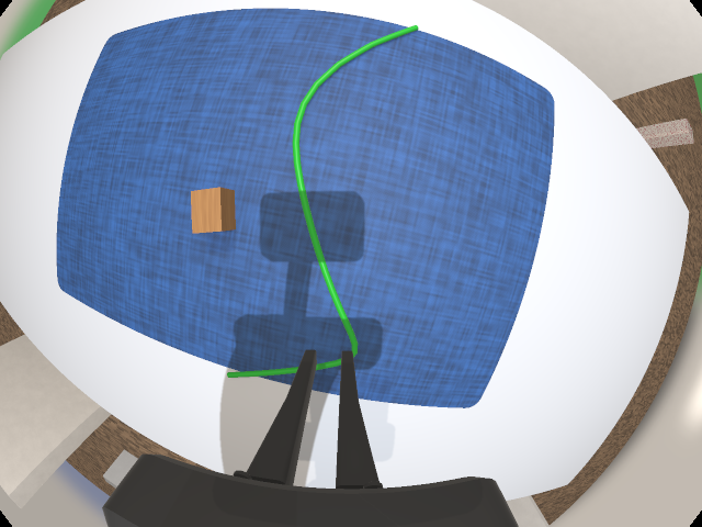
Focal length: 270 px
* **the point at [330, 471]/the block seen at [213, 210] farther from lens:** point at [330, 471]
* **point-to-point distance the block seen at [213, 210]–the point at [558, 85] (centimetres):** 35.0
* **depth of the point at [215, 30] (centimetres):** 16.1
